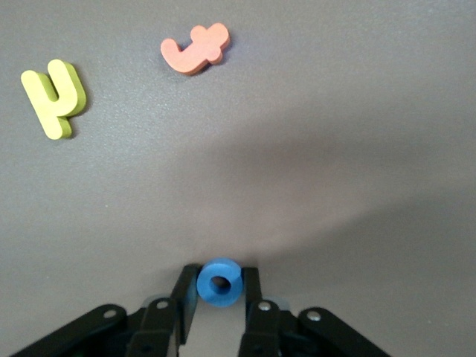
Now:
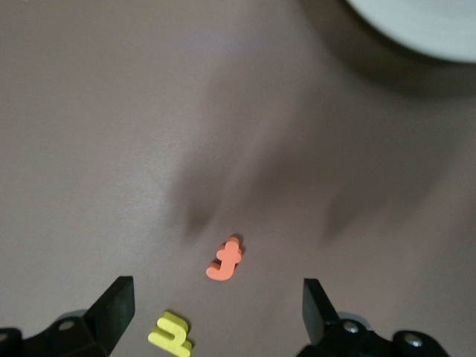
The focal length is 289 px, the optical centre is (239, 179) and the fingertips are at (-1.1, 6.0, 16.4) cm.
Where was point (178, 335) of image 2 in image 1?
[65, 99]
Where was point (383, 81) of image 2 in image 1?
out of view
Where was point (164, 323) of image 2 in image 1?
[58, 70]
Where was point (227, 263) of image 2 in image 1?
[197, 50]
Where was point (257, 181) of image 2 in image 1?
out of view
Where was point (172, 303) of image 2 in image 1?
[87, 59]
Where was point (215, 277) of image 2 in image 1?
[168, 58]
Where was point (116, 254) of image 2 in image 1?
out of view
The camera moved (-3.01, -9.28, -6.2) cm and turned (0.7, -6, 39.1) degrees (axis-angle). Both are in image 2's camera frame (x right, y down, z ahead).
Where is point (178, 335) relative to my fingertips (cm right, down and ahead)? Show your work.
In image 1: (65, 99)
Lens distortion: small
Corrected for the turn = (65, 99) rotated by (-0.7, 6, -39.1) degrees = (93, 217)
Parallax in y = 217 - 335 = -118 px
Pixels from centre = 217 - 179 = 38 px
Depth = (focal length × move down - pixels from centre × move ahead) / parallax = (289 × (-9.28) - 38 × (-6.2)) / (-118) = (-2681.92 - (-235.6)) / (-118) = -2446.32 / (-118) = 20.7 cm
Right of the camera = (x - centre x) × depth / focal length = (178 - 239) × 20.7 / 289 = -4.4 cm
Down from the camera = (y - centre y) × depth / focal length = (335 - 179) × 20.7 / 289 = 11.2 cm
Offset = (right, down, depth) - fingertips = (-4.4, 11.2, 20.7) - (-1.1, 6.0, 16.4) = (-3.3, 5.2, 4.3) cm
Between the fingers? no
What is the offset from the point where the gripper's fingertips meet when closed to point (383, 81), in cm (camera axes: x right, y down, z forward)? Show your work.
In image 1: out of view, so can't triangulate
Estimated depth ≈ 17.4 cm
Right of the camera = (x - centre x) × depth / focal length = (383 - 239) × 17.4 / 289 = 8.7 cm
Down from the camera = (y - centre y) × depth / focal length = (81 - 179) × 17.4 / 289 = -5.9 cm
Offset = (right, down, depth) - fingertips = (8.7, -5.9, 17.4) - (-1.1, 6.0, 16.4) = (9.8, -11.9, 1.0) cm
Between the fingers? no
